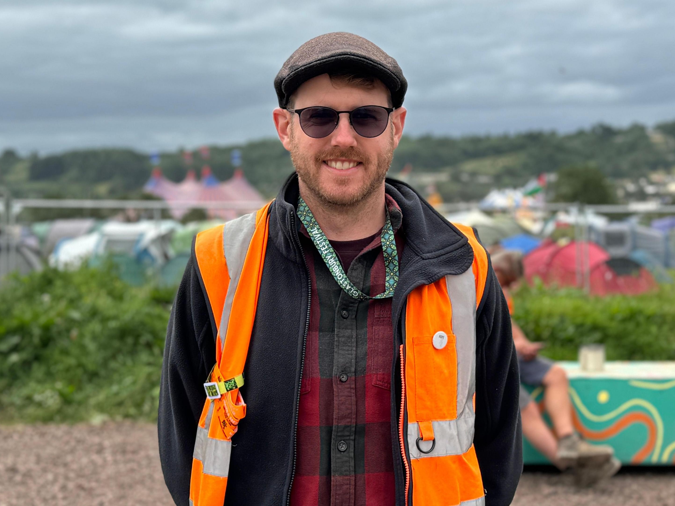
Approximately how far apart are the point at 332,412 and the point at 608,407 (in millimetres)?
4004

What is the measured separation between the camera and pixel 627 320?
7757mm

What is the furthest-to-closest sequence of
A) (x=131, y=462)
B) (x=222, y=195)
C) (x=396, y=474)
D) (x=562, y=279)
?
(x=222, y=195), (x=562, y=279), (x=131, y=462), (x=396, y=474)

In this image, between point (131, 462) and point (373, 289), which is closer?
point (373, 289)

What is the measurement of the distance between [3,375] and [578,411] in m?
4.72

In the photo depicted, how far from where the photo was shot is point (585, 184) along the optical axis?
71586 millimetres

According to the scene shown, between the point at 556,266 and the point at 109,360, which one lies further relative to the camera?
the point at 556,266

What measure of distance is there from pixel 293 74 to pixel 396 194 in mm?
450

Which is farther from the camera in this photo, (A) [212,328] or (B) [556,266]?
(B) [556,266]

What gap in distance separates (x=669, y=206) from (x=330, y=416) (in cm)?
986

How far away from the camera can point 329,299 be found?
2.05 metres

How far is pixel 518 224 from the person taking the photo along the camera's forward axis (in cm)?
2479

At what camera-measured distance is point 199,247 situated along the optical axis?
2.07 metres

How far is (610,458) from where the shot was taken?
5.05 m

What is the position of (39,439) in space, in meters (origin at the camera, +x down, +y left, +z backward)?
(1.42, 2.27, -6.22)

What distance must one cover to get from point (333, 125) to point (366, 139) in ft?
0.29

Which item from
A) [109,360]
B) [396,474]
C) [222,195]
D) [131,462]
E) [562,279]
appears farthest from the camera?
[222,195]

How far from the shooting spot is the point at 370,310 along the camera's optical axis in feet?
6.68

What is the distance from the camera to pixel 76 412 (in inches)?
265

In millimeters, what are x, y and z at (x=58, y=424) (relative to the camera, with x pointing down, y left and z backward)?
(1382, 2254, -6592)

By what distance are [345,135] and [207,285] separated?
502mm

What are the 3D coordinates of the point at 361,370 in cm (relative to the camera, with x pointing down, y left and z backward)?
(29, -6, -201)

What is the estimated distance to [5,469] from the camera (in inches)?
220
